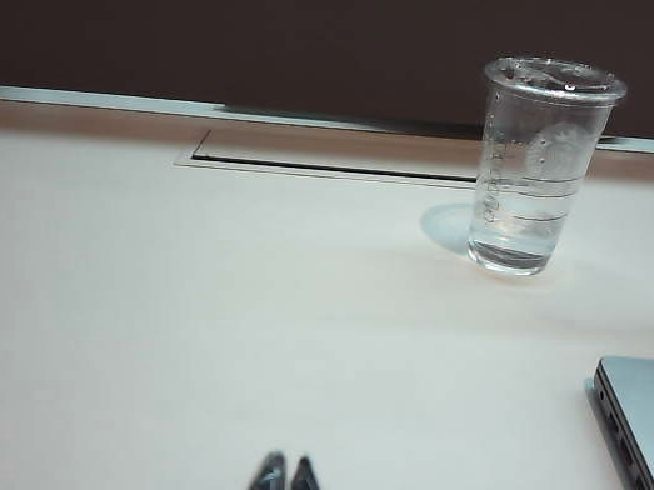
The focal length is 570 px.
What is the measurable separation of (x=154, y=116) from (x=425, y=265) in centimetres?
43.6

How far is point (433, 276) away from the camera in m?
0.437

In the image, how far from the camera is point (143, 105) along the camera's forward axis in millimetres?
738

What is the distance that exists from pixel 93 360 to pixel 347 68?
46.3 centimetres

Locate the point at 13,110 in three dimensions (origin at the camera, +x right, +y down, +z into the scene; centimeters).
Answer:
(-38.1, -16.4, 71.0)

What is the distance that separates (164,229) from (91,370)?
0.170m

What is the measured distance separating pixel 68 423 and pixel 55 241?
19.6cm

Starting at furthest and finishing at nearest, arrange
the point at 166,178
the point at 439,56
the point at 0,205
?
the point at 439,56, the point at 166,178, the point at 0,205

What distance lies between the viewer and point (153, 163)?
596mm

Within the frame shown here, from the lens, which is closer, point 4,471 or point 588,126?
point 4,471

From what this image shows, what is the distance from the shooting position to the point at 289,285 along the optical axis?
0.415 m

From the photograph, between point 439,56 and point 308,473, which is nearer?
point 308,473

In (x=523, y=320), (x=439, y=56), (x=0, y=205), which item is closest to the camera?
(x=523, y=320)

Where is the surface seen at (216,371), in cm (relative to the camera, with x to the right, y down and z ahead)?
(-6.4, 7.4, 33.4)

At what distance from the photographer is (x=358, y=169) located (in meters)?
0.617

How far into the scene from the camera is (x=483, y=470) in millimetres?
282

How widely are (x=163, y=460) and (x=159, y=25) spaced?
0.535m

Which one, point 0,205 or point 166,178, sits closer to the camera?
point 0,205

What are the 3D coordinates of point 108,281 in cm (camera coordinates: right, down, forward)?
(-15.4, 2.6, 40.8)

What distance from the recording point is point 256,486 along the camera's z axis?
0.874ft

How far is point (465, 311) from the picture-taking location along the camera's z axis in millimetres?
399

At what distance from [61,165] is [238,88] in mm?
227

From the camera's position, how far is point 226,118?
73.8cm
